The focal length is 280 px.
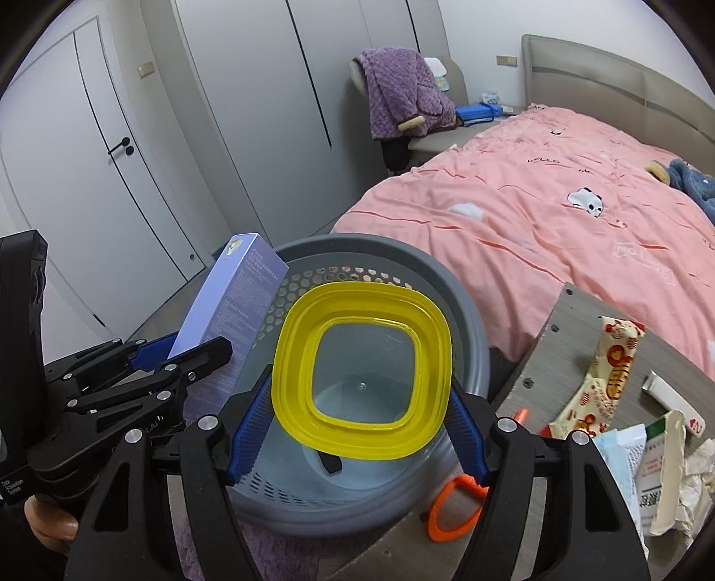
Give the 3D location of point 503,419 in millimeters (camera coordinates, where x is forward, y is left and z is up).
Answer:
(71, -45, -37)

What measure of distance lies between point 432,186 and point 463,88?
151.4cm

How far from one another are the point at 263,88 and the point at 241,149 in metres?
0.299

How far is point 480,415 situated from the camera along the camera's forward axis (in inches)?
3.05

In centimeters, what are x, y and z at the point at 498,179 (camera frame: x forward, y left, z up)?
(51.7, -31.6, 27.0)

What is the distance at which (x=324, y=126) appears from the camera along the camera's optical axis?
1.164m

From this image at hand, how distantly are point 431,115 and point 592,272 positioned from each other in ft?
3.529

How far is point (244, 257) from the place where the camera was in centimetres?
17.1

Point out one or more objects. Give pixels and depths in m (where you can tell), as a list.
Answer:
- grey basket (465,322): 0.184 m
- yellow lid (362,373)

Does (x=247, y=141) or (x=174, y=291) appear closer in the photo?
(x=247, y=141)

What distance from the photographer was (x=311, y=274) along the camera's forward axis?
303mm

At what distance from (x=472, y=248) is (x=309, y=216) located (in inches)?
44.34

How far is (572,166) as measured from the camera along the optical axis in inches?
19.90

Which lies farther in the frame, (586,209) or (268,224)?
(268,224)

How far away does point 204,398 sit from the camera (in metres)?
0.146

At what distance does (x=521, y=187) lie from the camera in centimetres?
47.6

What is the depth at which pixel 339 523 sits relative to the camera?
0.110 meters

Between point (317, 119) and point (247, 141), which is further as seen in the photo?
point (317, 119)
